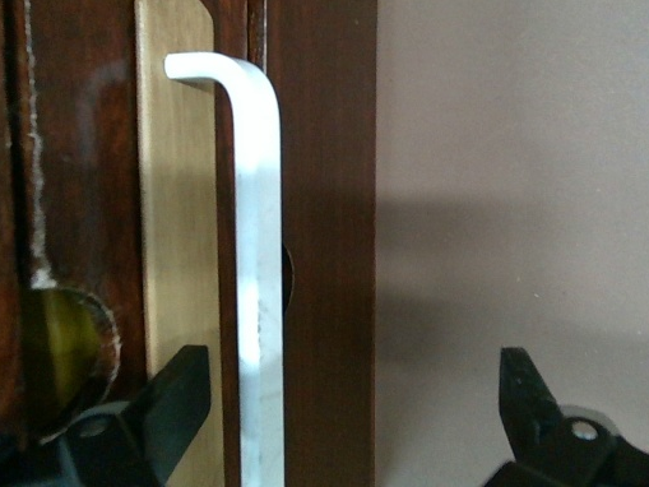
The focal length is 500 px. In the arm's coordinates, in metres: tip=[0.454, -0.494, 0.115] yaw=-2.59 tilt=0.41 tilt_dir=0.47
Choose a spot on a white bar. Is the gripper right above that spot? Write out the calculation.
White bar: at (260, 297)
Spot straight below the gripper: (455, 283)
Offset right in the image: about -0.013 m
Offset up in the image: about 0.032 m (measured parallel to the ground, though from here the point appears below the landing spot)
Image right, in the arm's axes = (cos(yaw), sin(yaw)) = (cos(-2.59), sin(-2.59)) = (-0.852, -0.524)
Image up, in the arm's axes = (-sin(yaw), cos(yaw)) = (0.524, -0.852)
Move = offset right * image right + offset up * image up = -0.013 * (-0.852, -0.524) + 0.032 * (0.524, -0.852) = (0.028, -0.020) m
New position = tip + move = (0.454, -0.494) + (0.028, -0.020) = (0.482, -0.514) m
Length of the move = sqrt(0.028^2 + (-0.020)^2) = 0.034 m
Lined up (within 0.02 m)? 0.034 >= 0.02, so no
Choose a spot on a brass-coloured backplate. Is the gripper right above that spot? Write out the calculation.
Brass-coloured backplate: at (175, 195)
Spot straight below the gripper: (455, 283)
Offset right in the image: about -0.044 m
Offset up in the image: about 0.060 m
Image right, in the arm's axes = (cos(yaw), sin(yaw)) = (cos(-2.59), sin(-2.59)) = (-0.852, -0.524)
Image up, in the arm's axes = (-sin(yaw), cos(yaw)) = (0.524, -0.852)
Move = offset right * image right + offset up * image up = -0.044 * (-0.852, -0.524) + 0.060 * (0.524, -0.852) = (0.069, -0.028) m
New position = tip + move = (0.454, -0.494) + (0.069, -0.028) = (0.523, -0.522) m
Length of the move = sqrt(0.069^2 + (-0.028)^2) = 0.074 m
Lined up (within 0.02 m)? 0.074 >= 0.02, so no
